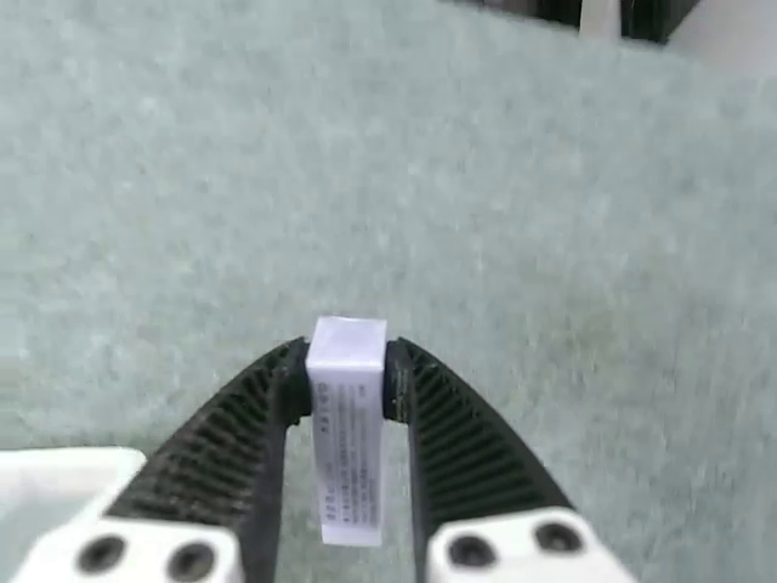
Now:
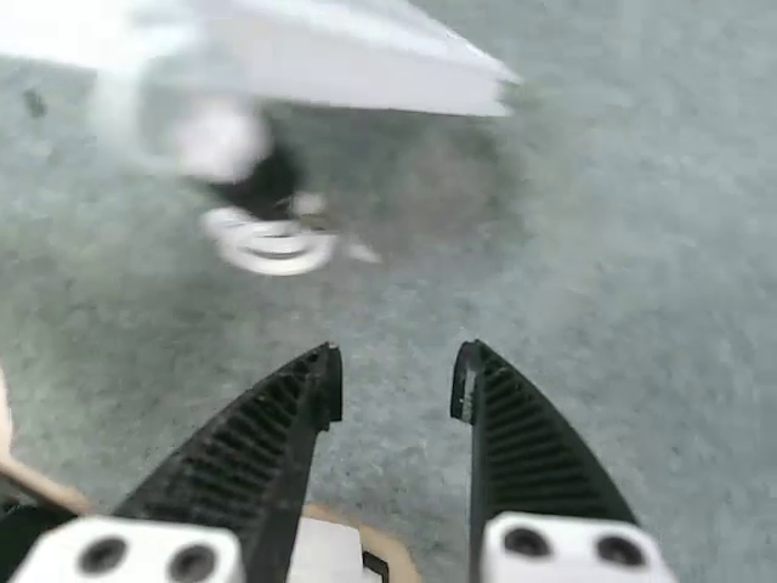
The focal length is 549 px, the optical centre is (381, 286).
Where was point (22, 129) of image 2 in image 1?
out of view
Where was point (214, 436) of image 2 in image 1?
on the gripper
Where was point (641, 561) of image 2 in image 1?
on the gripper
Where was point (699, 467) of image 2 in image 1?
out of view
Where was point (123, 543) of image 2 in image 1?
on the gripper
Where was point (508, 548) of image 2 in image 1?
on the gripper
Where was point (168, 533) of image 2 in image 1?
on the gripper
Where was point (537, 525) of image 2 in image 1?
on the gripper
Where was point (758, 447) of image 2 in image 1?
out of view
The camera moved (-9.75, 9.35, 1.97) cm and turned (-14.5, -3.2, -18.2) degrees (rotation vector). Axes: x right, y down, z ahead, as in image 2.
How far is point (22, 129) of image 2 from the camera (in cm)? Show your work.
Same point in image 1: out of view, so can't triangulate
Depth by eye ~ 24.7 cm
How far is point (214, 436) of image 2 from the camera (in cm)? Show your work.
Same point in image 1: it moves with the camera, so can't triangulate
Depth by eye ~ 10.1 cm
